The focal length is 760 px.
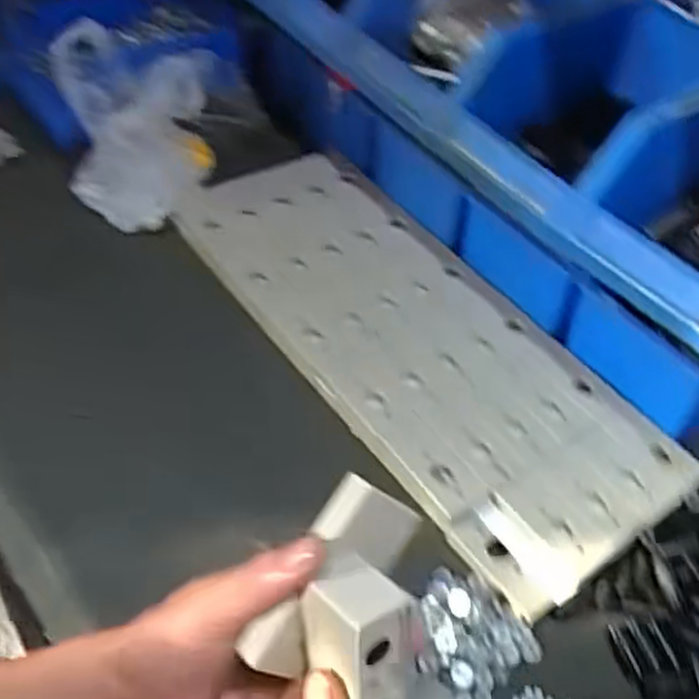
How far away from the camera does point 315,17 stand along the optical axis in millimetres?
771

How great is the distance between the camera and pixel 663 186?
602mm

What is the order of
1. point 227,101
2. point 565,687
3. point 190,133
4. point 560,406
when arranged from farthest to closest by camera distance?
1. point 227,101
2. point 190,133
3. point 560,406
4. point 565,687

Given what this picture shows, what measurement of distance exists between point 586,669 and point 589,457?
0.176m

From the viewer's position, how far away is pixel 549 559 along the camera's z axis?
56.0 centimetres

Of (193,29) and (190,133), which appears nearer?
(190,133)

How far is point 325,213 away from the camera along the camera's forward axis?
0.834 metres

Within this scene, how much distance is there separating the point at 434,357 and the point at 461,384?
0.121 feet

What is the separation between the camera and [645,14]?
0.700 metres

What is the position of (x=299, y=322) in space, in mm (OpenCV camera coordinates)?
(-44, -25, 722)

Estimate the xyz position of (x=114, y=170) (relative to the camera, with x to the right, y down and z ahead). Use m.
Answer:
(-0.226, -0.174, 0.782)

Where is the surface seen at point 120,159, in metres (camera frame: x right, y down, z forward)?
(-0.218, -0.183, 0.775)

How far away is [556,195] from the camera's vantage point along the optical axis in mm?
569

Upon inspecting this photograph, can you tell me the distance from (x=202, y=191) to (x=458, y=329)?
1.050 ft

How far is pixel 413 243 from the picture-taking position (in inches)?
32.08

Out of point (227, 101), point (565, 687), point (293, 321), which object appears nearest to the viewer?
point (565, 687)

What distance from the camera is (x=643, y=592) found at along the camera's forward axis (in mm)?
547

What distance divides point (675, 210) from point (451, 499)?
32.1 centimetres

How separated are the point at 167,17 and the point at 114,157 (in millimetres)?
276

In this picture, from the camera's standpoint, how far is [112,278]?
0.842 metres

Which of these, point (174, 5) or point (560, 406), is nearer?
point (560, 406)

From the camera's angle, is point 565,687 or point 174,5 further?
point 174,5

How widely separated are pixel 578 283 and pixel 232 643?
1.432 feet
